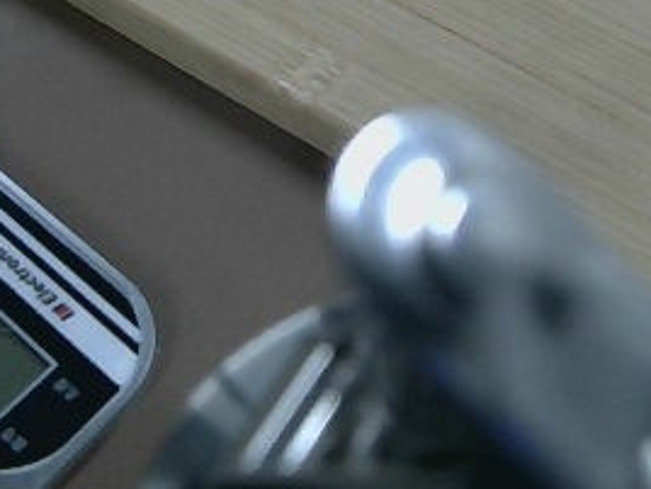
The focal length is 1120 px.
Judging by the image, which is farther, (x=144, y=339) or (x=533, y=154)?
(x=533, y=154)

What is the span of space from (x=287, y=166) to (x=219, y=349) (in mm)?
53

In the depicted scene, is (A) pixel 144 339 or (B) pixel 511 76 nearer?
(A) pixel 144 339

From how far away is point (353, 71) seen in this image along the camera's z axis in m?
0.286

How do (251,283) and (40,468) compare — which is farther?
(251,283)

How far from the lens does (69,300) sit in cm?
25.3

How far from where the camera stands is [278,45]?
0.957ft

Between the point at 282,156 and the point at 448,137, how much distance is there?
0.046 meters

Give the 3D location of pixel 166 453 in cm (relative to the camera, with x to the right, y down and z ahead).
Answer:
(-3.4, 4.4, 24.4)

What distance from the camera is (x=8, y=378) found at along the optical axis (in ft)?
0.804

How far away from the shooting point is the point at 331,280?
276mm

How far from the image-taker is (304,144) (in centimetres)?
29.6

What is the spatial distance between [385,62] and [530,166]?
48 mm

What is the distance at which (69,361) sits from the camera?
0.246 metres

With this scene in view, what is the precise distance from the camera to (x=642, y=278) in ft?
0.838

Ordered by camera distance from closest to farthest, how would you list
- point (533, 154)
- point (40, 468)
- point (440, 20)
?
point (40, 468), point (533, 154), point (440, 20)

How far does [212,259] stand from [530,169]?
0.081 metres

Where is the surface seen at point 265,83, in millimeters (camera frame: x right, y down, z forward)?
(-15, -41, 287)

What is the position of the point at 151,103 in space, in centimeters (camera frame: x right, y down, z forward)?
(-4.7, -3.8, 30.4)

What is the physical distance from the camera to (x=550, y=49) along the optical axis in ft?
0.942

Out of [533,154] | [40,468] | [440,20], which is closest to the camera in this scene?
[40,468]

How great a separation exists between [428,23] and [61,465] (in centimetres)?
14.4
